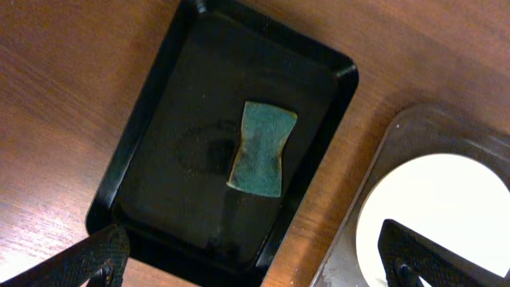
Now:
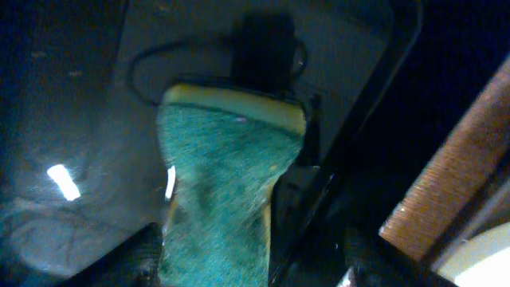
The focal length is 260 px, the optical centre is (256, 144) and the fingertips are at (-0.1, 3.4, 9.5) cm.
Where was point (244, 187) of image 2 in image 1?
[273, 140]
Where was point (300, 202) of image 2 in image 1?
[296, 164]
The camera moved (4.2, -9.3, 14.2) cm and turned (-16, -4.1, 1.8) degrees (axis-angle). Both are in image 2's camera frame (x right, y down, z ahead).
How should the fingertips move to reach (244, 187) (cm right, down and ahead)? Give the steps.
Same point in image 1: (273, 140)
Lens distortion: small
Without the rotation = (273, 140) rotated by (16, 4.1, -1.8) degrees = (292, 64)
Disparity in y = 64 − 187 = -123 px
Pixels from centre = 64 − 144 = -80 px
Depth = (focal length × move down − pixels from centre × move ahead) ÷ disparity = (260 × (-9.3) − (-80) × 14.2) ÷ (-123) = (-2418 − (-1136)) ÷ (-123) = -1282 ÷ (-123) = 10.4 cm
Right of the camera = (x − centre x) × depth ÷ focal length = (244 − 256) × 10.4 ÷ 260 = -0.5 cm
Down from the camera = (y − centre y) × depth ÷ focal length = (187 − 144) × 10.4 ÷ 260 = 1.7 cm
Offset = (right, down, depth) − fingertips = (-0.5, 1.7, 10.4) − (-0.1, 3.4, 9.5) = (-0.4, -1.7, 0.9) cm
Between the fingers? no
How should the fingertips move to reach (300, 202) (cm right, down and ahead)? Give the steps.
Same point in image 1: (296, 164)
Lens distortion: small
Without the rotation = (296, 164) rotated by (16, 4.1, -1.8) degrees = (316, 89)
Disparity in y = 89 − 202 = -113 px
Pixels from centre = 89 − 144 = -55 px
Depth = (focal length × move down − pixels from centre × move ahead) ÷ disparity = (260 × (-9.3) − (-55) × 14.2) ÷ (-113) = (-2418 − (-781)) ÷ (-113) = -1637 ÷ (-113) = 14.5 cm
Right of the camera = (x − centre x) × depth ÷ focal length = (300 − 256) × 14.5 ÷ 260 = 2.5 cm
Down from the camera = (y − centre y) × depth ÷ focal length = (202 − 144) × 14.5 ÷ 260 = 3.2 cm
Offset = (right, down, depth) − fingertips = (2.5, 3.2, 14.5) − (-0.1, 3.4, 9.5) = (2.6, -0.2, 5.0) cm
Between the fingers? no
